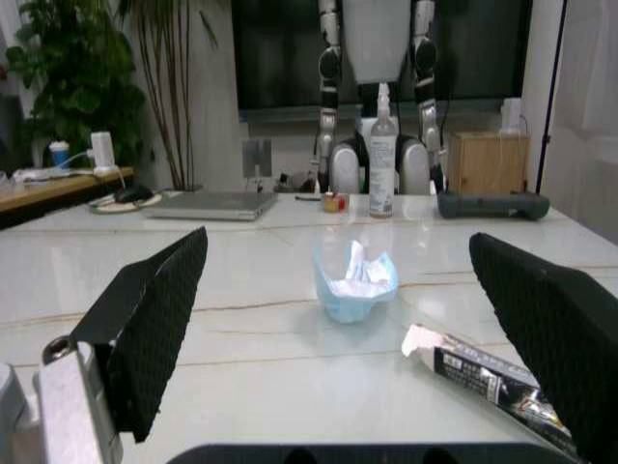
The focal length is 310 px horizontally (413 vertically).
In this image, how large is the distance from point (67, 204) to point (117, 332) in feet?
5.64

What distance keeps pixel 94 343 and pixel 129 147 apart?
3039 mm

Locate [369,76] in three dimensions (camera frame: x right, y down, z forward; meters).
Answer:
(0.193, -0.356, 0.941)

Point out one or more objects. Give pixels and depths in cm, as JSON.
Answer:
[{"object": "packet", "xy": [483, 371], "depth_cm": 26.0}]

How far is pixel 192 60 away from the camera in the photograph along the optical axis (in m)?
2.62

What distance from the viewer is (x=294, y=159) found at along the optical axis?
2.58m

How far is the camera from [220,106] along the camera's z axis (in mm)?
2645

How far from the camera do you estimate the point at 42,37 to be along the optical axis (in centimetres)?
228.3

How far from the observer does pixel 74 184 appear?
146.1cm

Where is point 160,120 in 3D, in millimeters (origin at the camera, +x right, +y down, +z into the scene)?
(-1138, -674, 2461)

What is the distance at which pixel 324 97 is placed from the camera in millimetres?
1033

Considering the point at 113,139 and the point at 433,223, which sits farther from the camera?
the point at 113,139

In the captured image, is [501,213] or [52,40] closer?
[501,213]

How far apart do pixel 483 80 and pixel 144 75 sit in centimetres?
261.8

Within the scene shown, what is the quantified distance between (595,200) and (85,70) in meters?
3.25

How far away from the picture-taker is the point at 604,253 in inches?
20.15

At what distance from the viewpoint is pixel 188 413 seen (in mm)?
279

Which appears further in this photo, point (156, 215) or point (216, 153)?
point (216, 153)
